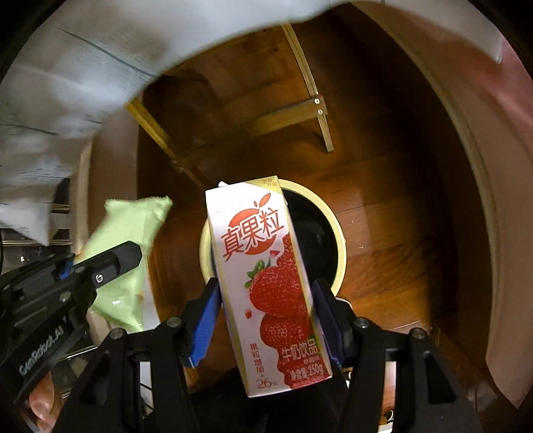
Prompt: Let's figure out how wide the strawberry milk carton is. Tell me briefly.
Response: Close to 0.048 metres.

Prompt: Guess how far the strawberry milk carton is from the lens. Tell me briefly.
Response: Close to 0.094 metres.

